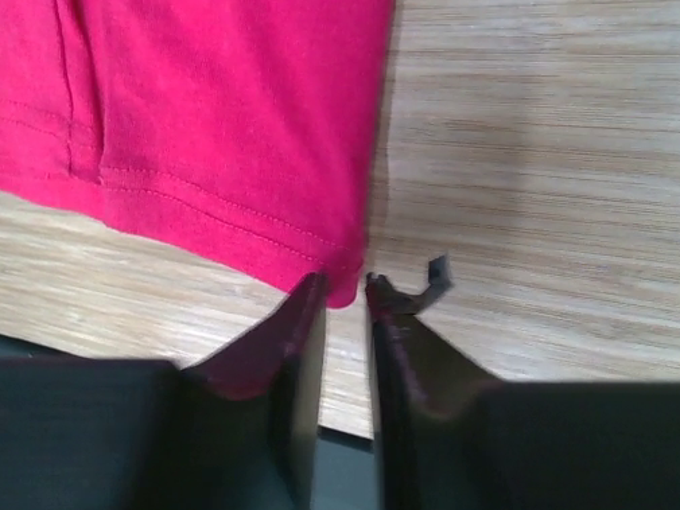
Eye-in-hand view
Q1. What depth does the camera see point column 354, row 486 at?
A. 13cm
B. 20cm
A1. B. 20cm

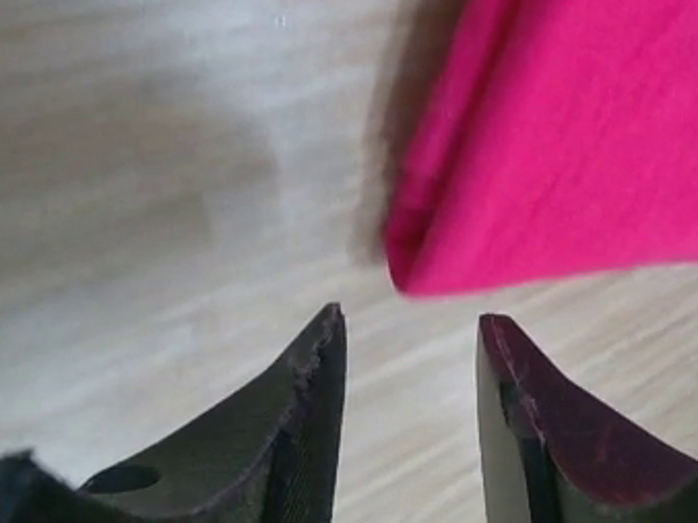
Q2. What depth does the camera see point column 19, row 69 at?
A. 13cm
B. 25cm
A2. A. 13cm

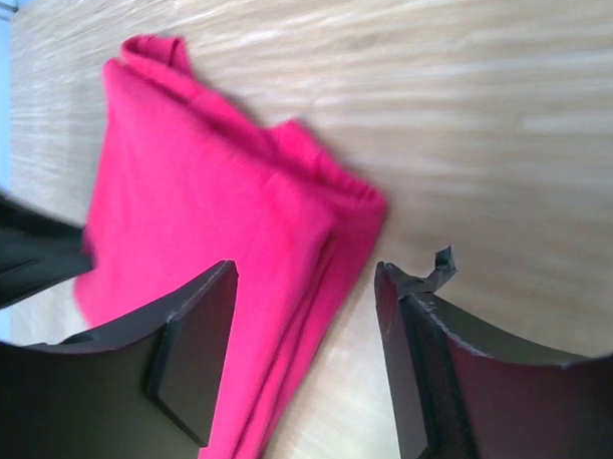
Q3. What depth does the camera see point column 236, row 174 at?
A. 29cm
B. 19cm
A3. B. 19cm

